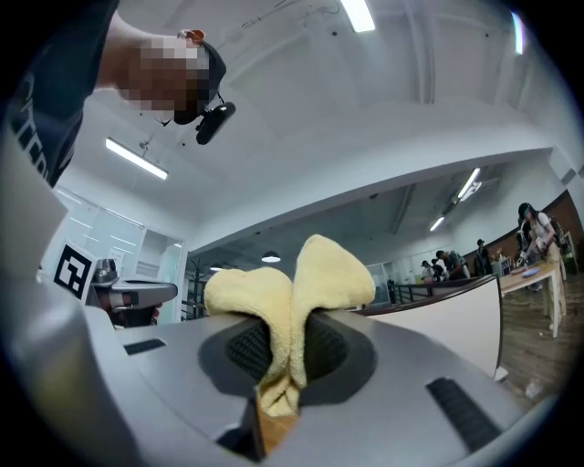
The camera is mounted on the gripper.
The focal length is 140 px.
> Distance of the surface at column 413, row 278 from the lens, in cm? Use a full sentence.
Looking through the camera, the surface at column 413, row 278 is about 471.2 cm away.
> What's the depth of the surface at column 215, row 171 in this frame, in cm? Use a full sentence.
The camera sees the surface at column 215, row 171 at a depth of 264.4 cm.
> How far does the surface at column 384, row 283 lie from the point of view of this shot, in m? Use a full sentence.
The distance from the camera to the surface at column 384, row 283 is 5.596 m.
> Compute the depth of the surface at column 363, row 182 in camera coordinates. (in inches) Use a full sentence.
The distance from the camera to the surface at column 363, row 182 is 52.9 in.
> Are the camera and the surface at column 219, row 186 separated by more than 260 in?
no
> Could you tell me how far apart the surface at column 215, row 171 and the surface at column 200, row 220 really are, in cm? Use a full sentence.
A straight line from the surface at column 215, row 171 to the surface at column 200, row 220 would be 117.7 cm long.
